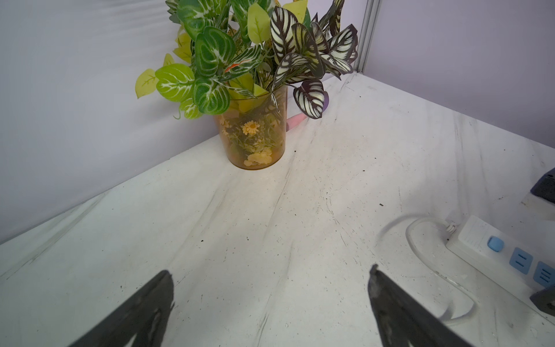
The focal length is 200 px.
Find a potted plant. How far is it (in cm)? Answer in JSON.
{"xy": [253, 47], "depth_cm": 23.2}
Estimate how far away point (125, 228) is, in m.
0.364
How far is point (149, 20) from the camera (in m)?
0.343
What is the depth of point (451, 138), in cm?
45.7
